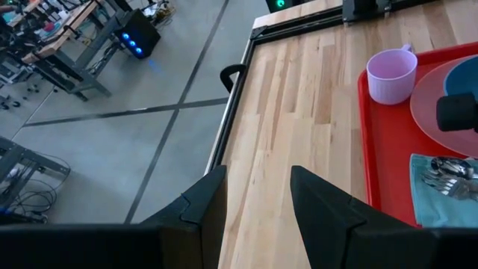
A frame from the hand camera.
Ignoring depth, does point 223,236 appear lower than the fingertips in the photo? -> Yes
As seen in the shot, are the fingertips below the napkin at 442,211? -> No
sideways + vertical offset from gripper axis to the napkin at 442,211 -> Right by 30.9 centimetres, down by 18.6 centimetres
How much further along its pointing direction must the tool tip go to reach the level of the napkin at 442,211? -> 22.1 centimetres
